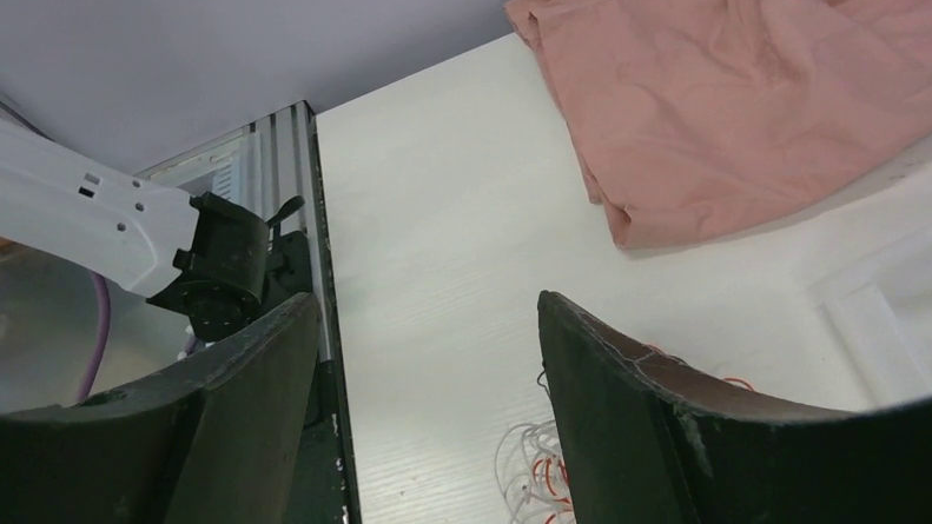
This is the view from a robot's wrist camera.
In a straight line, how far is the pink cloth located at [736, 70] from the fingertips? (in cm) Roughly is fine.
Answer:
Approx. 44 centimetres
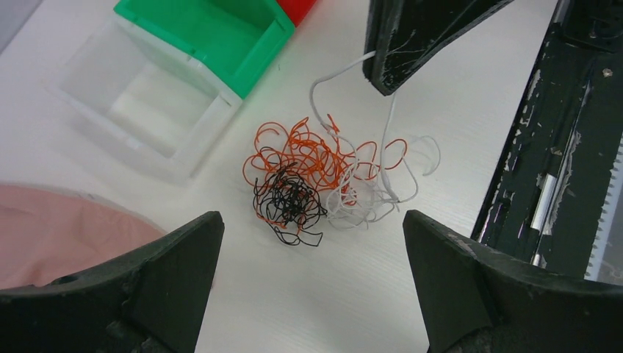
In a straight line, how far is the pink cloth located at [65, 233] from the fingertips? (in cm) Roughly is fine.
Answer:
Approx. 35 centimetres
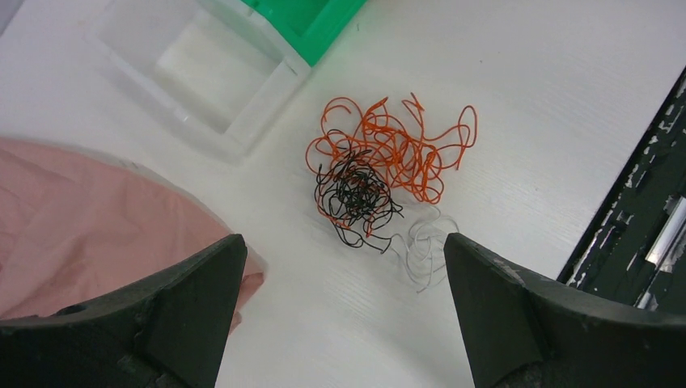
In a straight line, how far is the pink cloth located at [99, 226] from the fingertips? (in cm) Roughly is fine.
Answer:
Approx. 32 centimetres
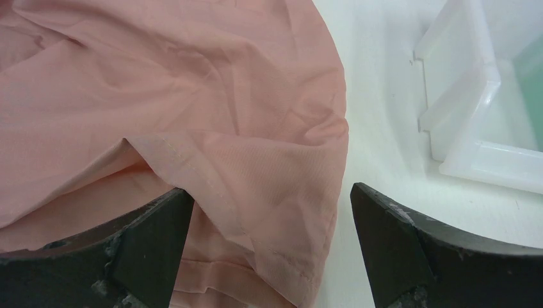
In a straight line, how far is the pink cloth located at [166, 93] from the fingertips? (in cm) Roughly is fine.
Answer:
Approx. 14 centimetres
